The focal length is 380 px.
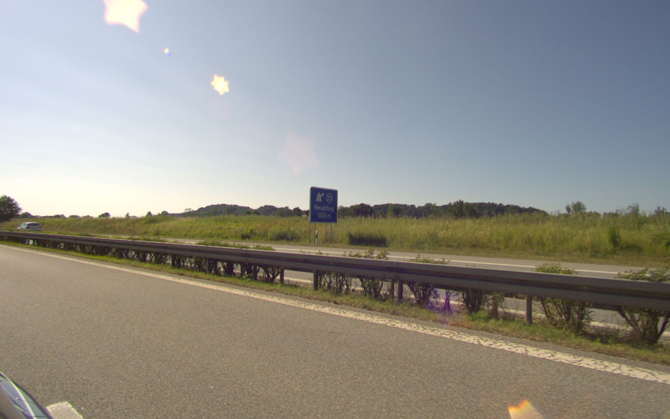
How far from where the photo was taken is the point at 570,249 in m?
19.4

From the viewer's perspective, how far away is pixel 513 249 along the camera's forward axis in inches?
825

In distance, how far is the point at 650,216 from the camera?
22.7m

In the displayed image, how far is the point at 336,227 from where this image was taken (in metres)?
32.6

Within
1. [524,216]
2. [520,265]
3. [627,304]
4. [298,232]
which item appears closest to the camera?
[627,304]

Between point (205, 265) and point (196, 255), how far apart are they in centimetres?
109

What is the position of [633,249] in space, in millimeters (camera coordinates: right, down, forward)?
(13843, 1806, 17971)

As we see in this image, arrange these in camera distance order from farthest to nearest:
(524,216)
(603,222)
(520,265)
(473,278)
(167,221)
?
(167,221) > (524,216) > (603,222) > (520,265) > (473,278)

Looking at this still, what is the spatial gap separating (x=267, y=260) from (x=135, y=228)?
5082 cm

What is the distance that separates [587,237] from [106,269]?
71.6ft

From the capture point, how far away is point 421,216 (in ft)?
98.2

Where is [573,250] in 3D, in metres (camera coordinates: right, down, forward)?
(11.94, 2.02, 19.32)

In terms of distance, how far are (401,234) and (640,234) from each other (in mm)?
12996

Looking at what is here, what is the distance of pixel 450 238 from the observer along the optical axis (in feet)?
77.9

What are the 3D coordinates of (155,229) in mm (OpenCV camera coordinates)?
(-23548, 2523, 48865)

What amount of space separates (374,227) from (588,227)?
43.8 feet

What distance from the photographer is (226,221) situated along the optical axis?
151 ft

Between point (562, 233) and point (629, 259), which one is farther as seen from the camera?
point (562, 233)

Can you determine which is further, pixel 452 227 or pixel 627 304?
pixel 452 227

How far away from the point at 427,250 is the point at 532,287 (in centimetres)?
1861

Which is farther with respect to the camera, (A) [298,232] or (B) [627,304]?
(A) [298,232]

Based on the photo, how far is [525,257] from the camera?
1709cm

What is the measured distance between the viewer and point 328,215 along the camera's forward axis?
2812 cm
